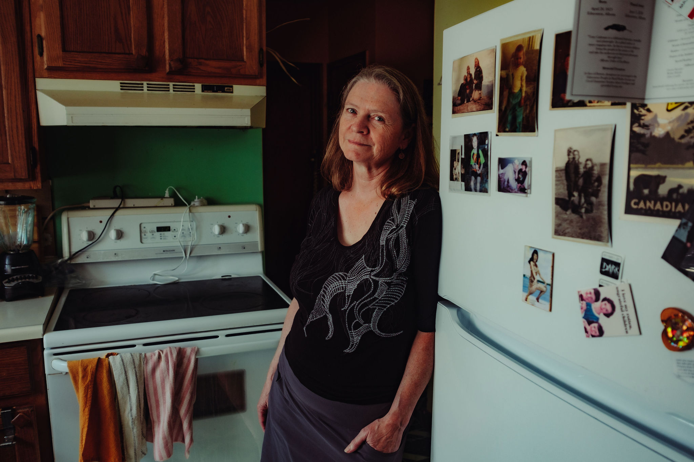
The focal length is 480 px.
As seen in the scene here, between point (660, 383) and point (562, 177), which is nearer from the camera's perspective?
point (660, 383)

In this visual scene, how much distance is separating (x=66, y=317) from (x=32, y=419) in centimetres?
32

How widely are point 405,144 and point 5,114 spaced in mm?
1377

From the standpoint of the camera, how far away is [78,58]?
1.66 meters

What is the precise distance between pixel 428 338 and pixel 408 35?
3.48 meters

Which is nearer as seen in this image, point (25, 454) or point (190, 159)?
point (25, 454)

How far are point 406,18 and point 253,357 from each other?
3292mm

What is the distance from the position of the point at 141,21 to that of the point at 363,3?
274cm

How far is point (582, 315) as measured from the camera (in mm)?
583

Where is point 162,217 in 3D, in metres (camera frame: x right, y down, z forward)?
(-0.77, -0.06, 2.02)

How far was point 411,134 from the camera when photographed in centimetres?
121

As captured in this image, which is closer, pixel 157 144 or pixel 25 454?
pixel 25 454

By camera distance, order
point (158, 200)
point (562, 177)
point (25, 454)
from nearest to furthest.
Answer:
point (562, 177) < point (25, 454) < point (158, 200)

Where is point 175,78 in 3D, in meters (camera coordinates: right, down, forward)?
(-0.63, -0.56, 1.78)

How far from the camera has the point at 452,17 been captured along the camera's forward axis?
2268mm

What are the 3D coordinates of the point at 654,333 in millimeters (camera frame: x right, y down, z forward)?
(318, 107, 501)

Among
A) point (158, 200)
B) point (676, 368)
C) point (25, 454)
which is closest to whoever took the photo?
point (676, 368)

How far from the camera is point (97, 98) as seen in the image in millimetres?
1688

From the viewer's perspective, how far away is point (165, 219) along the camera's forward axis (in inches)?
79.7

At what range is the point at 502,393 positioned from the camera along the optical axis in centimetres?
74

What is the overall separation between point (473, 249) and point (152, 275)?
1.64 metres

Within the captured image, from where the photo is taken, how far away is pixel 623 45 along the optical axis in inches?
20.3

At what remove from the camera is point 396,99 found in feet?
3.79
